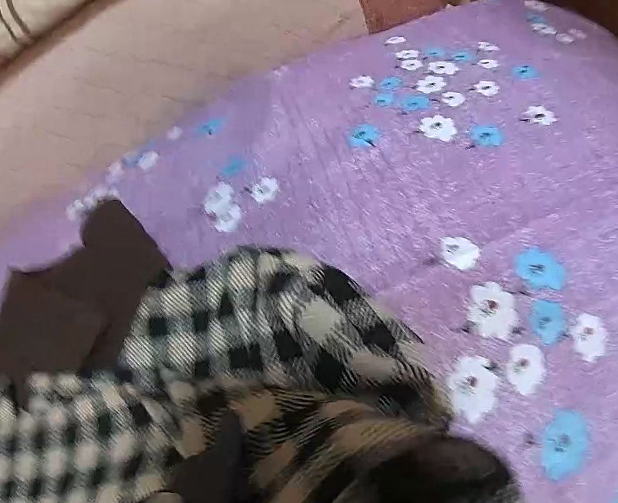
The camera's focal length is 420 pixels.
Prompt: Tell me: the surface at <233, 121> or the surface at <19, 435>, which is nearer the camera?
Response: The surface at <19, 435>

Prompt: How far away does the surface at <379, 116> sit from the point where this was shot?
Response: 28.3 centimetres

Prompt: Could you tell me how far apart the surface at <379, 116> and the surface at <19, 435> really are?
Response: 31.8 centimetres

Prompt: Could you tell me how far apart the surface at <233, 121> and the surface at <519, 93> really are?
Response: 23.0 centimetres

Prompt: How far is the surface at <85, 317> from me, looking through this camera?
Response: 23.4 centimetres

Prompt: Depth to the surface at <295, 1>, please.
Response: 36.5 centimetres

